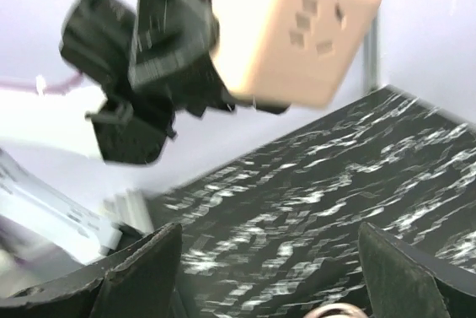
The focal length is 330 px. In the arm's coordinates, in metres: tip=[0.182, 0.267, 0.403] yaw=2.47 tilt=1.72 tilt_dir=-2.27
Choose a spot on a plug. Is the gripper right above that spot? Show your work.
Plug: pixel (291, 37)
Spot straight below the gripper: below the image
Error right in the image ≈ 0.022 m
Error up in the image ≈ 0.033 m
Image right, in the arm's axes = (cos(yaw), sin(yaw)) = (cos(2.47), sin(2.47)) = (-0.783, 0.622)
Image up, in the arm's axes = (-sin(yaw), cos(yaw)) = (-0.622, -0.783)
Move = error right × image right + error up × image up = 0.022 × (-0.783, 0.622) + 0.033 × (-0.622, -0.783) = (-0.038, -0.012) m
New position = tip + move = (0.182, 0.267) + (-0.038, -0.012) = (0.144, 0.255) m
Length of the move = √((-0.038)² + (-0.012)²) = 0.040 m
Lined up (within 0.02 m)? 0.040 ≥ 0.02, so no
